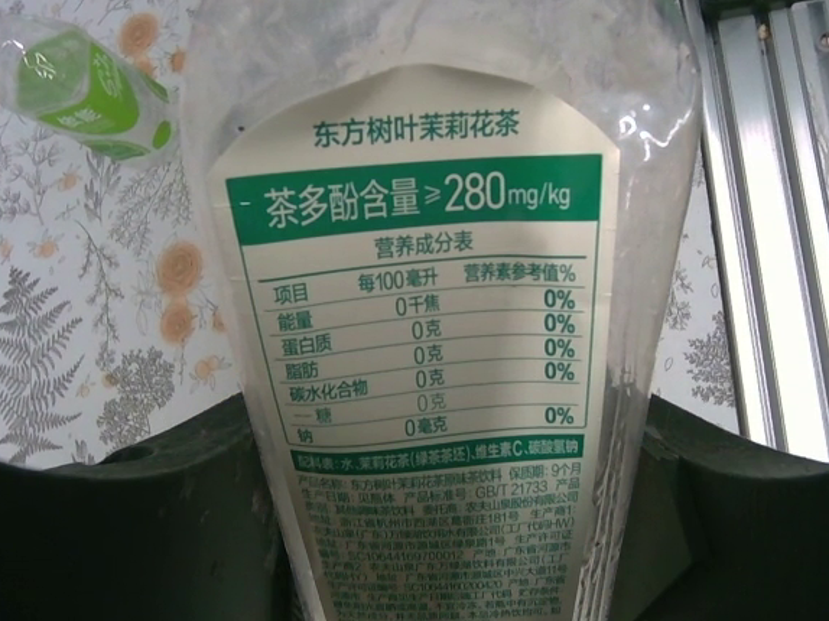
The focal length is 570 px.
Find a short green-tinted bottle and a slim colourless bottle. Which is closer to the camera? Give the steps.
Short green-tinted bottle: pixel (85, 90), depth ≈ 35.4 cm
Slim colourless bottle: pixel (423, 220), depth ≈ 6.3 cm
Depths: 6.3 < 35.4
Closer to the camera: slim colourless bottle
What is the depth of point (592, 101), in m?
0.061
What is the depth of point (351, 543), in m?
0.078
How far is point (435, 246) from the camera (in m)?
0.064
